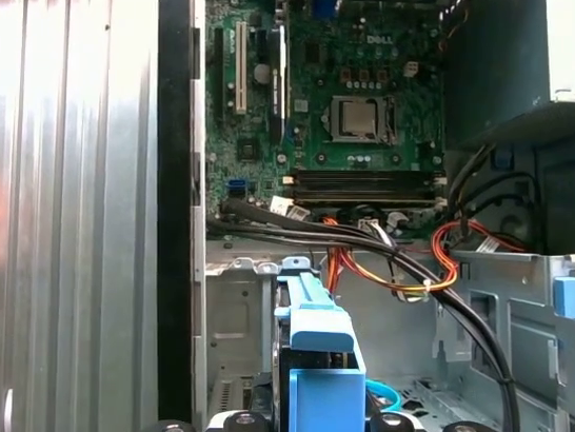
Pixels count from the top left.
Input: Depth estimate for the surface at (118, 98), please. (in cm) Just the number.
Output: 41.5
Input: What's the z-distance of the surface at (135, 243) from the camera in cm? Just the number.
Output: 40.5
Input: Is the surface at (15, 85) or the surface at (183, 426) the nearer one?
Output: surface at (183, 426)
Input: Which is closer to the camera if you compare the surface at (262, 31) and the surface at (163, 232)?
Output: surface at (163, 232)
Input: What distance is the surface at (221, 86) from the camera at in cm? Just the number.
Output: 40.0
